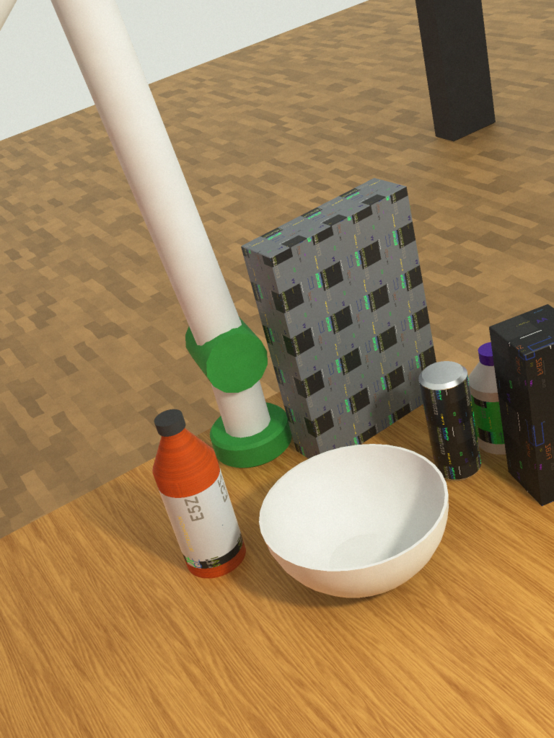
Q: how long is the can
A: I make the can about 13.9 centimeters.
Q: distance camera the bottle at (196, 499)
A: Estimated at 103.6 centimeters.
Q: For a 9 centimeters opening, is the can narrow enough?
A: yes
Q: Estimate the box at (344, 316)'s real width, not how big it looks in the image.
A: About 20.7 centimeters, judging by the image.
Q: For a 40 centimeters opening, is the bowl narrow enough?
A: yes
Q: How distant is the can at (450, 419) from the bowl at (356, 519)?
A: Around 15.1 centimeters.
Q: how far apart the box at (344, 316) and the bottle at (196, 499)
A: Straight line: 27.9 centimeters.
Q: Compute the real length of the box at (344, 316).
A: About 29.5 centimeters.
